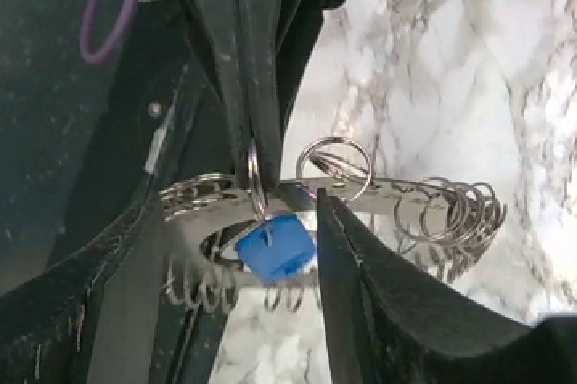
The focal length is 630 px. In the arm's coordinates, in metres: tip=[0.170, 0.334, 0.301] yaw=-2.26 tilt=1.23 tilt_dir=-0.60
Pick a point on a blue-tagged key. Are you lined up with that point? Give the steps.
Blue-tagged key: at (277, 251)
Going straight down, the gripper lands at: (278, 237)
Offset right in the picture ≈ -0.001 m
Offset up in the picture ≈ -0.003 m
Picture right, in the arm's axes = (cos(yaw), sin(yaw)) = (cos(-2.26), sin(-2.26)) = (-0.636, -0.772)
Picture up, in the arm's axes = (-sin(yaw), cos(yaw)) = (0.772, -0.636)
Move = offset right * picture right + offset up * picture up = -0.001 * (-0.636, -0.772) + (-0.003) * (0.772, -0.636) = (-0.002, 0.003) m
Target = tip + move = (0.170, 0.334) + (-0.002, 0.003) = (0.168, 0.337) m
Length of the move = sqrt((-0.002)^2 + 0.003^2) = 0.004 m
Lined up (within 0.02 m)? 0.004 < 0.02, so yes
